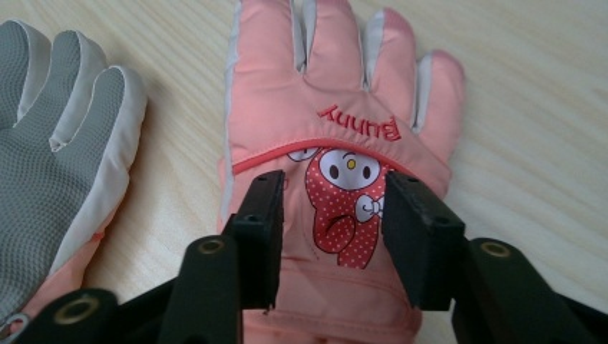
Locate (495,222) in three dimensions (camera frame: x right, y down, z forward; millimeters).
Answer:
(88, 24, 142)

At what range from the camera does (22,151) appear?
0.148m

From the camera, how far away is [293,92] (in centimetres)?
13.0

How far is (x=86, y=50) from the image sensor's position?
16.3 cm

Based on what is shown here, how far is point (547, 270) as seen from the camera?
135 mm

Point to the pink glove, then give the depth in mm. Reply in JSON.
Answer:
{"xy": [337, 129], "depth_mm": 117}

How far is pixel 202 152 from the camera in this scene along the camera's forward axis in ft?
0.556

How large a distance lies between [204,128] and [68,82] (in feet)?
0.234

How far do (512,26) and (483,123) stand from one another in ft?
0.196

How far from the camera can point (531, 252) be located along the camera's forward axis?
137 millimetres

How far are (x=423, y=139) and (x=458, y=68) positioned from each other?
0.043 meters

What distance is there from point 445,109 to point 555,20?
9.1 centimetres

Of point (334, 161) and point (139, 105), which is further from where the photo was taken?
point (139, 105)

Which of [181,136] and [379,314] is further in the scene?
[181,136]

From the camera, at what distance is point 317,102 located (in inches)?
4.96

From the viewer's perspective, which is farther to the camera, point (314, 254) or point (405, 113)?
point (405, 113)

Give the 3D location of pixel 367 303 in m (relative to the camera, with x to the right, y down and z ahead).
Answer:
(0.020, 0.041, 0.097)

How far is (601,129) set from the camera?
0.483ft
